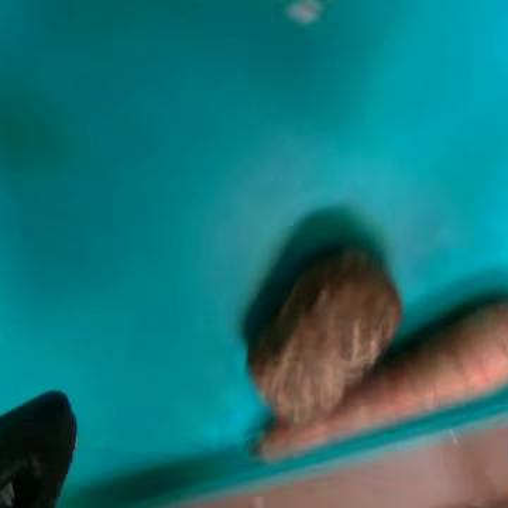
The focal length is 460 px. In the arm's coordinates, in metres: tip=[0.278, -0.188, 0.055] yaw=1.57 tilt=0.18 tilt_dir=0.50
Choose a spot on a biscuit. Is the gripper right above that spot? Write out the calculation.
Biscuit: at (326, 330)
Where the gripper would land: (276, 250)
Offset right in the picture ≈ 0.013 m
Offset up in the picture ≈ -0.013 m
Picture right, in the arm's axes = (cos(yaw), sin(yaw)) = (cos(1.57), sin(1.57)) = (0.001, 1.000)
Picture up, in the arm's axes = (-sin(yaw), cos(yaw)) = (-1.000, 0.001)
Move = offset right · picture right + offset up · picture up = 0.013 · (0.001, 1.000) + (-0.013) · (-1.000, 0.001) = (0.013, 0.013) m
Target = tip + move = (0.278, -0.188) + (0.013, 0.013) = (0.291, -0.175) m
Distance to move = √(0.013² + 0.013²) = 0.018 m
Lined up (within 0.02 m)? 0.018 < 0.02, so yes
